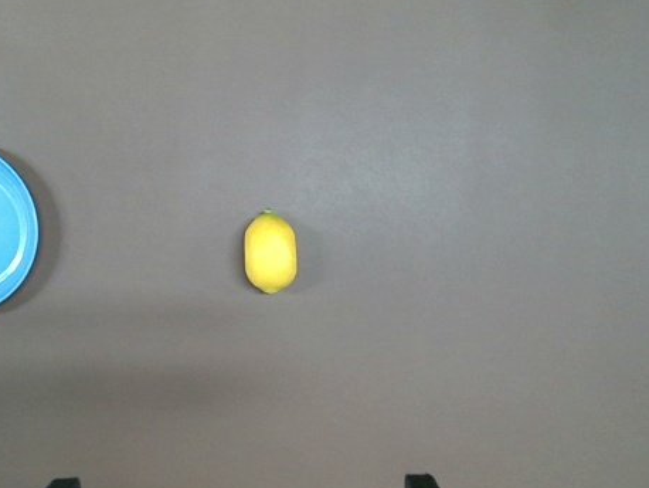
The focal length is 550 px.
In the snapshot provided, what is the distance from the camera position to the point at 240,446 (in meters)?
0.644

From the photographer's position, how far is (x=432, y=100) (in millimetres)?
655

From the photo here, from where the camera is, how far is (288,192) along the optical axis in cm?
64.2

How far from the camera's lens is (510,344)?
26.49 inches

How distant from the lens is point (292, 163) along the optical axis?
2.105 ft

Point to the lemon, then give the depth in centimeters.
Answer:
(269, 251), 58.4 centimeters

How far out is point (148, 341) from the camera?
0.630 meters

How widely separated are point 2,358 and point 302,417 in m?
0.366

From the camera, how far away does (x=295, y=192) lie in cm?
64.3

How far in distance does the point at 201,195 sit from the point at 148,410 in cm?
26.5

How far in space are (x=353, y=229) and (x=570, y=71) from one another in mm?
309

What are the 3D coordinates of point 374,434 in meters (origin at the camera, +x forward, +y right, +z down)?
(0.660, 0.061, 0.233)

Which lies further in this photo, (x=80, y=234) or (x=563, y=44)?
(x=563, y=44)

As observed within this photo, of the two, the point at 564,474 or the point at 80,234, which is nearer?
the point at 80,234

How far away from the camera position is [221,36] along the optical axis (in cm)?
62.9

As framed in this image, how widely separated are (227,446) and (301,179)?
331 millimetres

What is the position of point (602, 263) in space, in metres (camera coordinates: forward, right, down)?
(0.681, 0.332, 0.024)
